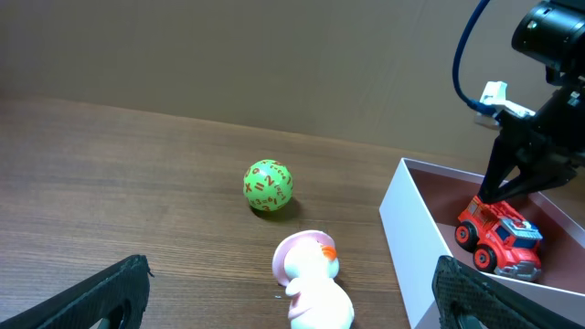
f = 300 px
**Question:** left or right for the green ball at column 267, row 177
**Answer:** Left.

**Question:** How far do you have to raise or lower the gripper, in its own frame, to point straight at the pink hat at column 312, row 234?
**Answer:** Down by 4.7 in.

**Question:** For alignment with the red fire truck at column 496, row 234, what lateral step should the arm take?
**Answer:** Right by 9.6 in.

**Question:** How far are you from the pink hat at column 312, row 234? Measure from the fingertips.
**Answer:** About 8.1 in.

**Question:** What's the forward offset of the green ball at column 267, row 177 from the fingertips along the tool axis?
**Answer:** About 9.4 in.

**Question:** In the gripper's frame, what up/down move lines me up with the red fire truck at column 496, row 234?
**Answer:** Down by 6.2 in.

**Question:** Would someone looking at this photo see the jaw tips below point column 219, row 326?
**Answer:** No.

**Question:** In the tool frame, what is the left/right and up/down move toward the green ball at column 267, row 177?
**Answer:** Left by 1.2 in, down by 3.8 in.

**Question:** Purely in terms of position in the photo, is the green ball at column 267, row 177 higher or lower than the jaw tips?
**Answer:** Higher.

